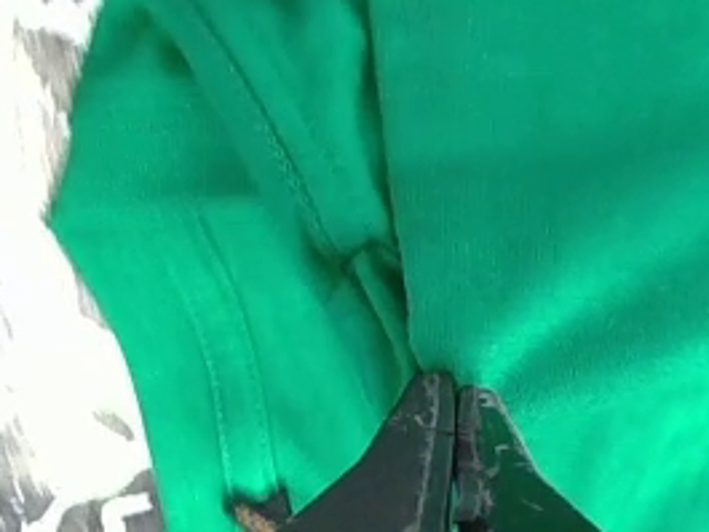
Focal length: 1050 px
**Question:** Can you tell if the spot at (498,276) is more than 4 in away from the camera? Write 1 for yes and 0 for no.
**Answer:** 1

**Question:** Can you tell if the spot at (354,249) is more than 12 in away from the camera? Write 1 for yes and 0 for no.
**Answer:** 0

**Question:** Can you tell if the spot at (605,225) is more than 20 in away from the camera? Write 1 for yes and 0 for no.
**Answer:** 0

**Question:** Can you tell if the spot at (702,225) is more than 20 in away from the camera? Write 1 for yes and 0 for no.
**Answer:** 0

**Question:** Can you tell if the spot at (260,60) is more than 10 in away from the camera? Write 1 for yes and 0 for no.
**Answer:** 0

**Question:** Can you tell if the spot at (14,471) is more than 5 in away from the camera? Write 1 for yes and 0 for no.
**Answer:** 1

